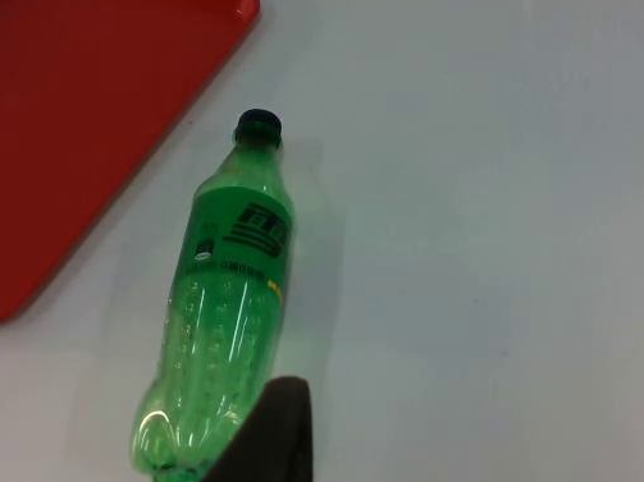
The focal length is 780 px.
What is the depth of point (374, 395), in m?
0.423
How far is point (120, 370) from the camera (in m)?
0.437
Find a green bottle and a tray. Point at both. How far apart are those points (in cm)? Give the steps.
Green bottle: at (224, 312), depth ≈ 39.4 cm
Tray: at (82, 35), depth ≈ 62.7 cm
Offset across the image ≈ 24.4 cm
Depth offset = 62.7 − 39.4 = 23.3 cm
Total distance = √(offset across the image² + depth offset²) = √(24.4² + 23.3²) = 33.7 cm
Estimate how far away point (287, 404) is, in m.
0.104
